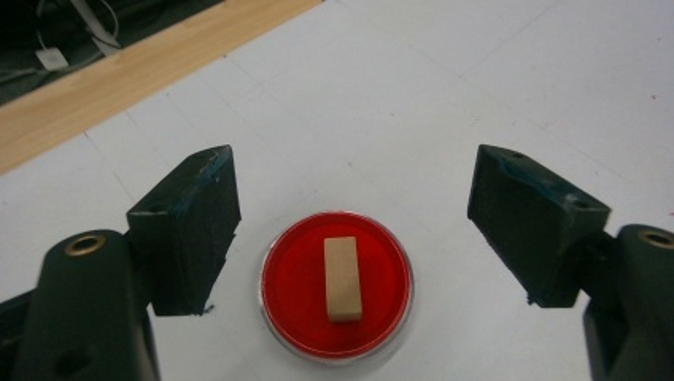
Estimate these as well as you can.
### From this vantage point, how far off is the small wooden block at pixel [342, 278]?
Along the camera's viewing axis, the small wooden block at pixel [342, 278] is 154mm out.

### From this vantage point, how far off is the round red ink dish at pixel [298, 270]?
Along the camera's viewing axis, the round red ink dish at pixel [298, 270] is 182mm out.

### From this vantage point, how far off is the spot at [526, 315]?
Along the camera's viewing axis, the spot at [526, 315] is 179mm out.

### From this vantage point, how far off is the spot at [288, 181]?
Along the camera's viewing axis, the spot at [288, 181] is 223mm out.

